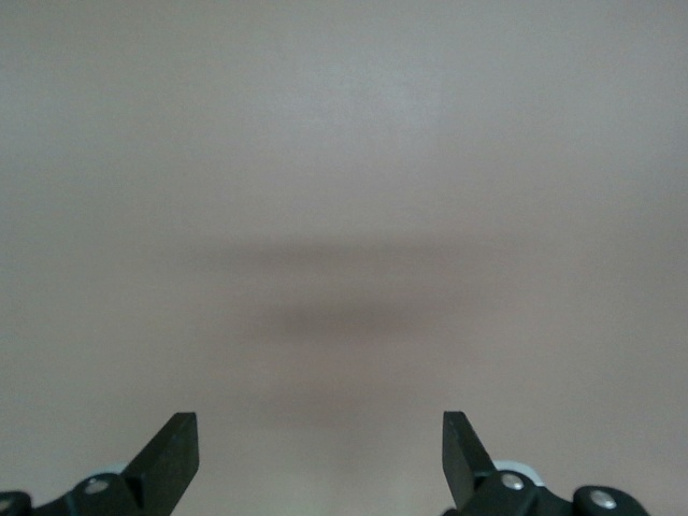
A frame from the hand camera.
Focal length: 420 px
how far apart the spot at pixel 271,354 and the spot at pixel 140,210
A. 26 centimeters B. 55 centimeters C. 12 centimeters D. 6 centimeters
A. 26 centimeters
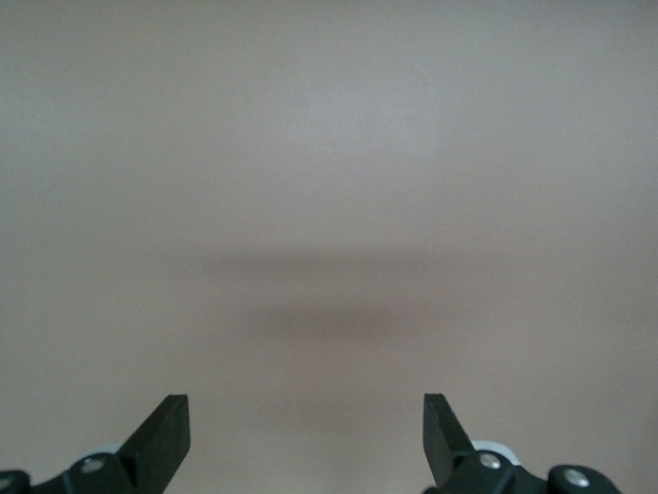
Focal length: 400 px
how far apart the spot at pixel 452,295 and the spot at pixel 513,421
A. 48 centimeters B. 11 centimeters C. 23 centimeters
C. 23 centimeters
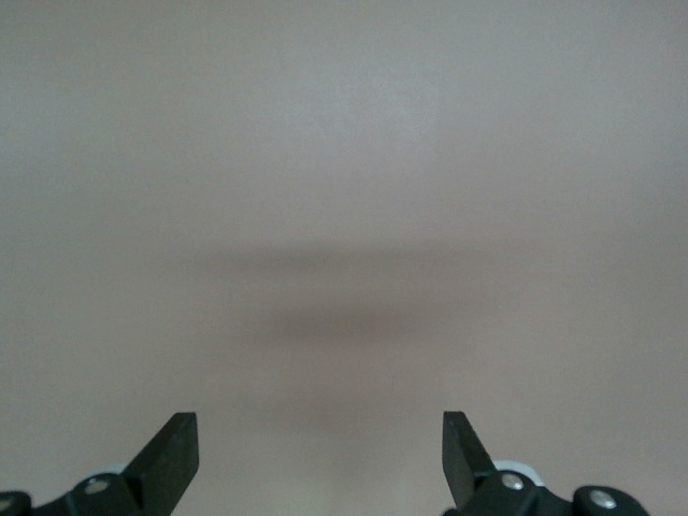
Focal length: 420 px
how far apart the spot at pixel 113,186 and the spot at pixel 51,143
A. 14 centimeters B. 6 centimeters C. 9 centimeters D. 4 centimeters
C. 9 centimeters
